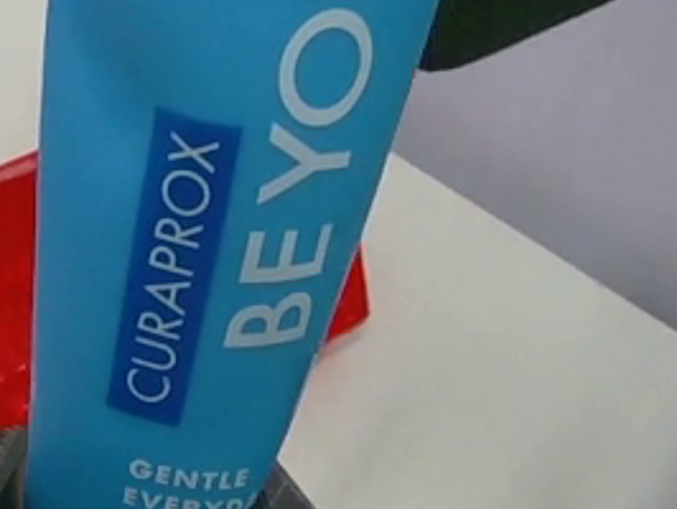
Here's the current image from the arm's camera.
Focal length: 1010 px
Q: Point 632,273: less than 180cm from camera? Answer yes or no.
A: Yes
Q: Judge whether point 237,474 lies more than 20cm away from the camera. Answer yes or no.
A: No
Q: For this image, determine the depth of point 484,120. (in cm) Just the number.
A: 80.2
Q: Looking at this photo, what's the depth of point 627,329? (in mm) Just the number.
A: 773
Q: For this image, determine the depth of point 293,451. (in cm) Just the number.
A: 59.3
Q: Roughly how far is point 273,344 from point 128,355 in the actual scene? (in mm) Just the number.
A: 14
